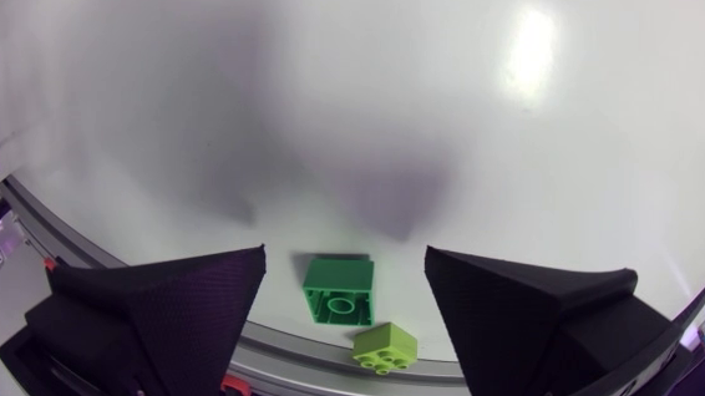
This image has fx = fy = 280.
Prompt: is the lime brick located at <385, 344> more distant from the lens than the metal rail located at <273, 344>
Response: Nope.

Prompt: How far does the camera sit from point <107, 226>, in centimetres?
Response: 17.0 centimetres.

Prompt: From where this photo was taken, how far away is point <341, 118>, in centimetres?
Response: 10.4 centimetres.

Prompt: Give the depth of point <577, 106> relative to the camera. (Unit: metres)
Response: 0.085 metres.

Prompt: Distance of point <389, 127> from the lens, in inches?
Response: 4.1 inches.

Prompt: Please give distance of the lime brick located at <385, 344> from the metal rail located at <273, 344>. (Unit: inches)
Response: 3.4 inches.

